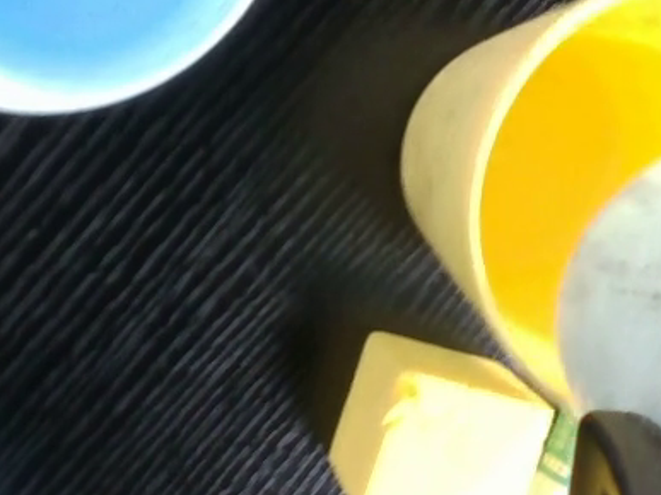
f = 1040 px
measured depth of the point at 381,388	248 mm
range the point at 233,79 to the point at 98,420	94 mm
the point at 183,101 depth value	262 mm
